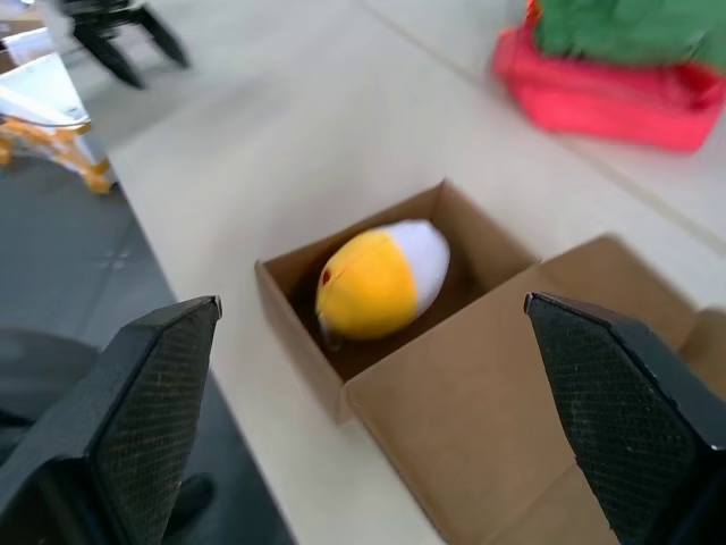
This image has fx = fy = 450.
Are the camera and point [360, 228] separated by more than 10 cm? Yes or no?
yes

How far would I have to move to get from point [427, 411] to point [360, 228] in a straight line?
12.8 cm

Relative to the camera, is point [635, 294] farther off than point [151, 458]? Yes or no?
yes

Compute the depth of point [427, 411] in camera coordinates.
18.6 cm

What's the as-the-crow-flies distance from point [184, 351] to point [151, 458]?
2.0 cm

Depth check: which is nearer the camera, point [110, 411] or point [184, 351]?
point [110, 411]

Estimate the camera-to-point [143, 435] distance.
6.5 cm

